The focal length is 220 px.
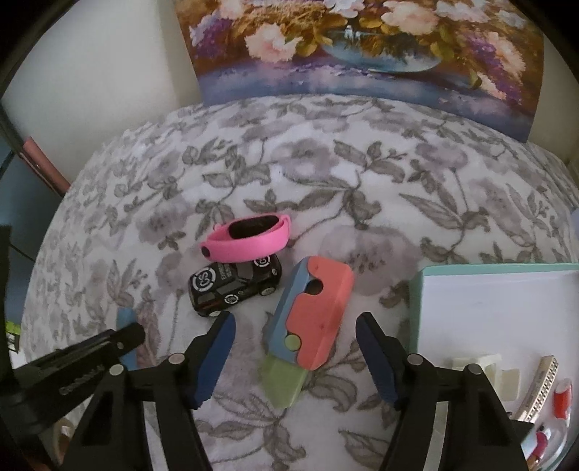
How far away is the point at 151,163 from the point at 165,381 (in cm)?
33.8

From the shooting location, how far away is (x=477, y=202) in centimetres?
15.8

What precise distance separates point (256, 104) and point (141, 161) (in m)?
0.216

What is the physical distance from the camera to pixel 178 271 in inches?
7.16

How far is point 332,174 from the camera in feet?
0.640

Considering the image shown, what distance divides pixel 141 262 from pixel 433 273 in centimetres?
25.9

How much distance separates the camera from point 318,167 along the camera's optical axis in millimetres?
202

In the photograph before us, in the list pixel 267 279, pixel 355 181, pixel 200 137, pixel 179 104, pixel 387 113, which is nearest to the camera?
pixel 267 279

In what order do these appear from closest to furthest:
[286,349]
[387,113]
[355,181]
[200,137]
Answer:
[286,349] → [355,181] → [387,113] → [200,137]

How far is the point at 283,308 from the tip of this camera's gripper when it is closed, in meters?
0.010

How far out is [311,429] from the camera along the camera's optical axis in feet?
0.375

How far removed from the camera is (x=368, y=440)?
10.4 centimetres

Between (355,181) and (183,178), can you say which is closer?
(355,181)

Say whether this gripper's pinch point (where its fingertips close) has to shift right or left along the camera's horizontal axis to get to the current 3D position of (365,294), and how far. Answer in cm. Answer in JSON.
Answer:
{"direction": "right", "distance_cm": 4.9}

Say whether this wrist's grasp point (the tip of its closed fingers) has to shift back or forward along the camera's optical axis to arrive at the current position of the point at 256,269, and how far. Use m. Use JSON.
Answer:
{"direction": "forward", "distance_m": 0.021}

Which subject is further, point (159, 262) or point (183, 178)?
point (183, 178)

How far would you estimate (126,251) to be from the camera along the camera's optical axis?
207 mm

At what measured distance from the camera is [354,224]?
17.0cm

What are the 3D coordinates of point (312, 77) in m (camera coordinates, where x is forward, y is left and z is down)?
(0.252, -0.028, -0.263)

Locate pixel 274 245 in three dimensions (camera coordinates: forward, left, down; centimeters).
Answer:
(14.7, 1.3, -0.6)

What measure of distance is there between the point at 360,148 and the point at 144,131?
45.5cm

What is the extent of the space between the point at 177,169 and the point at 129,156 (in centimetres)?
19.7

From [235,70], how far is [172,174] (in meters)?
0.205

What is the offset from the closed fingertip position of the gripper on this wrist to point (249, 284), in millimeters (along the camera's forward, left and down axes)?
(17, 30, -17)

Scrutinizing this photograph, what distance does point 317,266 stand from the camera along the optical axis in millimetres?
141

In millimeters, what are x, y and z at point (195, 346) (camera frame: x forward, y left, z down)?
(83, 42, 39)
